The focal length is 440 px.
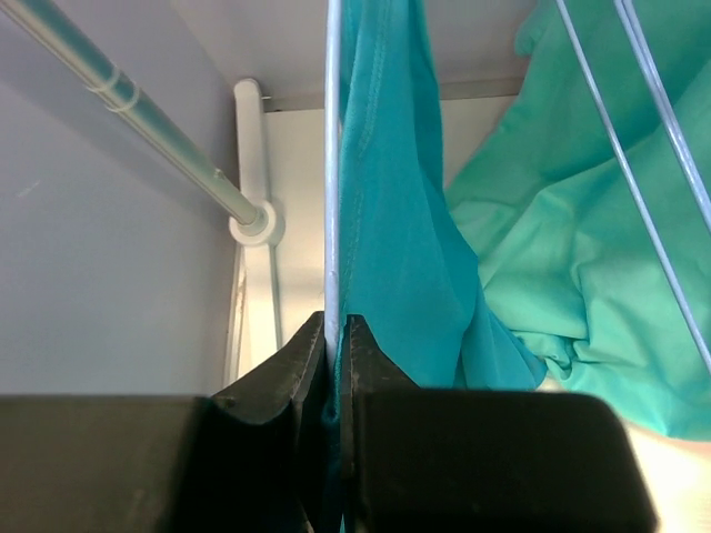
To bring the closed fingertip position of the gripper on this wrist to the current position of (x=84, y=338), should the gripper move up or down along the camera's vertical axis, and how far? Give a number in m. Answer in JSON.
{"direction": "down", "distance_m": 0.030}

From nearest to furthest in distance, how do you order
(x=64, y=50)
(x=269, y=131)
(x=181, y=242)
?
(x=64, y=50), (x=181, y=242), (x=269, y=131)

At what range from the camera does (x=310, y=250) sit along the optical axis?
50.2cm

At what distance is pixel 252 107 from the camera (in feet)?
1.758

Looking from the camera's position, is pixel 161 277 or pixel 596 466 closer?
pixel 596 466

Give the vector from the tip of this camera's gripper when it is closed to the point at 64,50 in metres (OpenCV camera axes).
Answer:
(-0.137, -0.128, 0.064)

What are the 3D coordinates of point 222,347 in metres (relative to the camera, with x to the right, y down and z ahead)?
(-0.149, 0.086, 0.504)

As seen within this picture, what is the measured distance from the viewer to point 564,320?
15.15 inches

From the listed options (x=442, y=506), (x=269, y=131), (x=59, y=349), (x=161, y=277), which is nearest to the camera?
(x=442, y=506)

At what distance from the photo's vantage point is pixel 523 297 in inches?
15.57

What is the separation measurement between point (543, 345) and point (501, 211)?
5.35 inches

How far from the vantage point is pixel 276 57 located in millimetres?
498

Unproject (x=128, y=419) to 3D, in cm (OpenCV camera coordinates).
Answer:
(-1.7, 1.1, 3.3)

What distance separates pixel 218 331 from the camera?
1.640 ft

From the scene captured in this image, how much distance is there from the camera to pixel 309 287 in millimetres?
492

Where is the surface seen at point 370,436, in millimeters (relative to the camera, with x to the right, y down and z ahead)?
(1, 12, 32)

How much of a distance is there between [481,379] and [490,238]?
13.2 cm

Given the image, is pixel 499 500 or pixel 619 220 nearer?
pixel 499 500

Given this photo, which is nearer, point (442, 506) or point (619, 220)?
point (442, 506)

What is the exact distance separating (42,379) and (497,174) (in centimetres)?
43.0

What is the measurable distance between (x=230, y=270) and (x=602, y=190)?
1.291 ft

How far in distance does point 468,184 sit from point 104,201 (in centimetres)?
34.4

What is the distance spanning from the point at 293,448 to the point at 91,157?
324 millimetres

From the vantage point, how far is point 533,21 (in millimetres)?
381

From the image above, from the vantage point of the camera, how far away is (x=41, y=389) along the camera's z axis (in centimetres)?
27.2

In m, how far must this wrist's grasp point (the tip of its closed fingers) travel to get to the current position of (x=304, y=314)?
0.340

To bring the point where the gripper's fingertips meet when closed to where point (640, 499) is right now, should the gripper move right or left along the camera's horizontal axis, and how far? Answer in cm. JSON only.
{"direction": "right", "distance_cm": 2.6}
